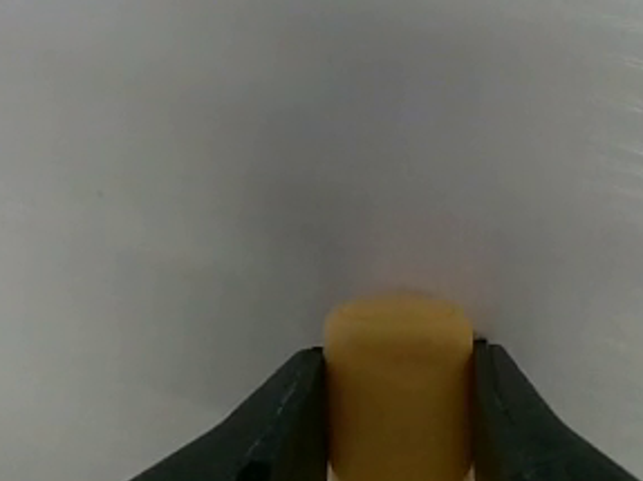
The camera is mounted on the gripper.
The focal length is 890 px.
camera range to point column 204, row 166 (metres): 0.152
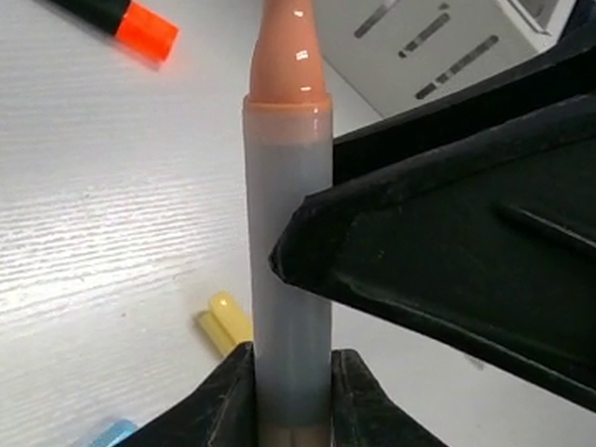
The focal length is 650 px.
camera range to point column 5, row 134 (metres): 0.342
